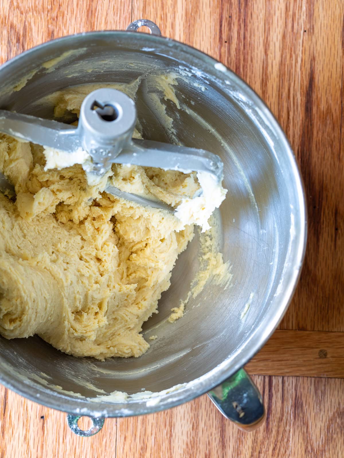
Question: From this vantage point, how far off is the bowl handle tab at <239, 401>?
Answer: 40.3 cm

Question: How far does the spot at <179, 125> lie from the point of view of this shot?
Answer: 47.3 cm

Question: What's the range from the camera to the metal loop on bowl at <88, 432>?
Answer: 44.2 cm

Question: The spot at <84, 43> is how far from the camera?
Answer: 38.8 cm

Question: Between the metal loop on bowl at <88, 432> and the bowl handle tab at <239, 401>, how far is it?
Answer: 11.3 cm

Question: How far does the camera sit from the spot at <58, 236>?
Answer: 46.2 cm

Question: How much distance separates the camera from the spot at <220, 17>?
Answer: 50.0 cm

